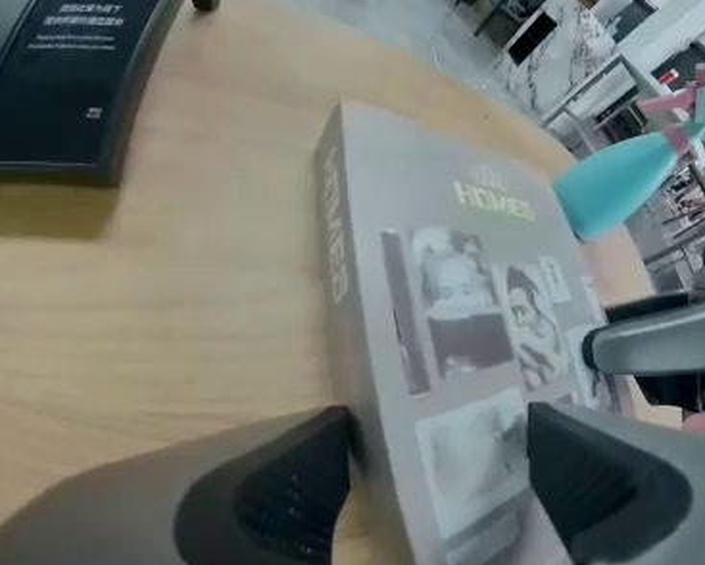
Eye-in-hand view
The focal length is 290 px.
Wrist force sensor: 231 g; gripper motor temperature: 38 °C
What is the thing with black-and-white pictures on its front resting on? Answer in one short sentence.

It is resting on a light wooden table.

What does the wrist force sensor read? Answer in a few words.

231 g

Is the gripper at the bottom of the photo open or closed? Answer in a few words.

It is open.

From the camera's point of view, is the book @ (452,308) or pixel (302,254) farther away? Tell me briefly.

Pixel (302,254) is farther.

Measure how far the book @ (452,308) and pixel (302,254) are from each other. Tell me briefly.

Around 0.070 m.

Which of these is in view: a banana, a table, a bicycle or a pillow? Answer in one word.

Table

